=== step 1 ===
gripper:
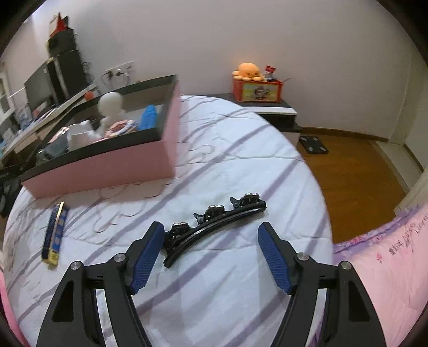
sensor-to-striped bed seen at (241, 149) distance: 19 centimeters
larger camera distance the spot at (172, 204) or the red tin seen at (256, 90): The red tin seen at (256, 90)
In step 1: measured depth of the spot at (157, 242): 10 centimeters
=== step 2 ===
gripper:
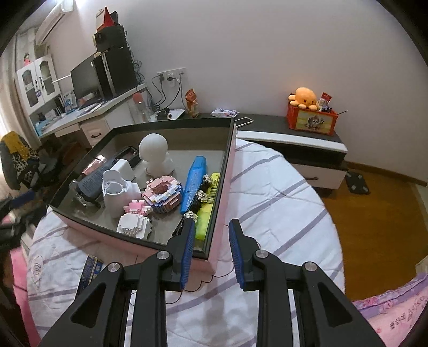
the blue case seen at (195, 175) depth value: 23 centimeters
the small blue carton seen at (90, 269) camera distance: 15 centimeters
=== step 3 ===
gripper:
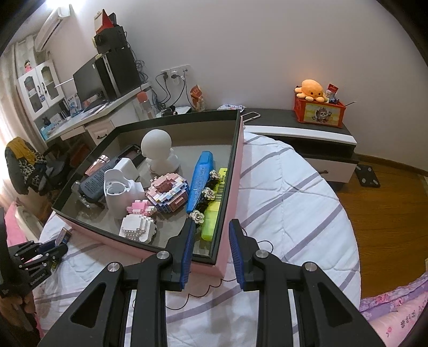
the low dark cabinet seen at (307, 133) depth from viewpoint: 79 centimeters
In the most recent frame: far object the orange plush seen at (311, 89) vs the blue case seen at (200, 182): The orange plush
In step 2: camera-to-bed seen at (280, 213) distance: 19 centimeters
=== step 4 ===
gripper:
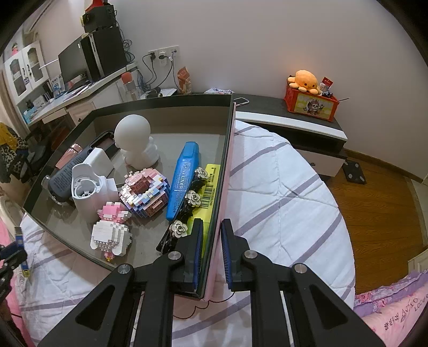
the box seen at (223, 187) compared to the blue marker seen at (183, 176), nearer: The box
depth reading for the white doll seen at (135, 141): 17 centimeters
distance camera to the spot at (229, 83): 100 centimeters
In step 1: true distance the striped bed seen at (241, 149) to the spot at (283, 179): 6 centimeters
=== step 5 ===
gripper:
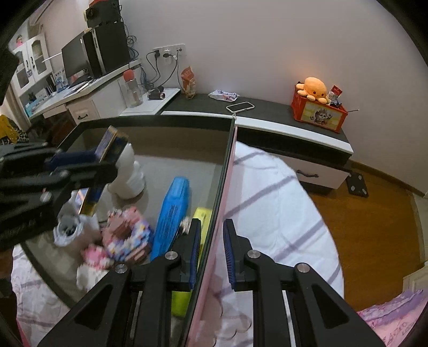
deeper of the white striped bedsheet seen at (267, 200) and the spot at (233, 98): The spot at (233, 98)
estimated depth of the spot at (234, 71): 88 centimeters
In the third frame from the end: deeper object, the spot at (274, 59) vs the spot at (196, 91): The spot at (196, 91)
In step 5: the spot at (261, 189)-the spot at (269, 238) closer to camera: The spot at (269, 238)
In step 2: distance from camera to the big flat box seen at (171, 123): 30 centimeters
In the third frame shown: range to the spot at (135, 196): 20 centimeters
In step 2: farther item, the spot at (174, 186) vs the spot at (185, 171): The spot at (185, 171)
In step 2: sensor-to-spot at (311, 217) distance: 18 centimeters
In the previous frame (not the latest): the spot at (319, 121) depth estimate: 80 centimeters
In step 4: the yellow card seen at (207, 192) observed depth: 16 centimeters
